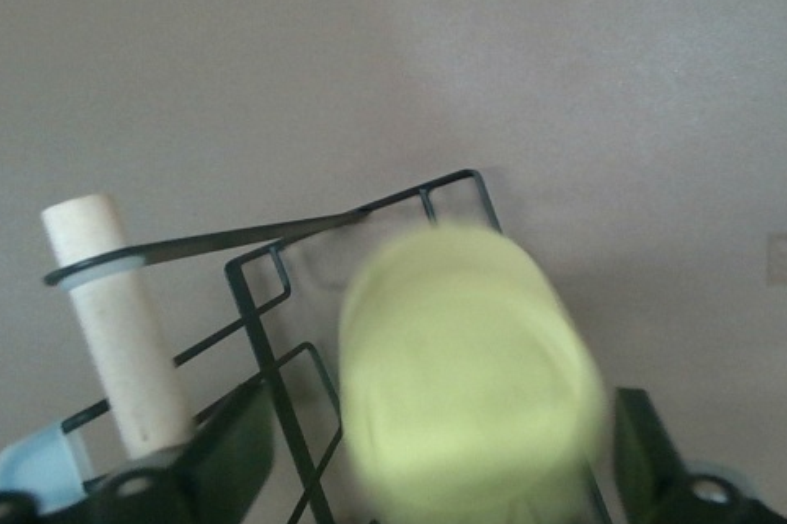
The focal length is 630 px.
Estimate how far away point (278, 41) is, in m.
0.313
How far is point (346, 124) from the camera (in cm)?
30.8
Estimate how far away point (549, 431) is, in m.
0.154
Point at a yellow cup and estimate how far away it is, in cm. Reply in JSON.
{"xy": [472, 392], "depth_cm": 15.6}
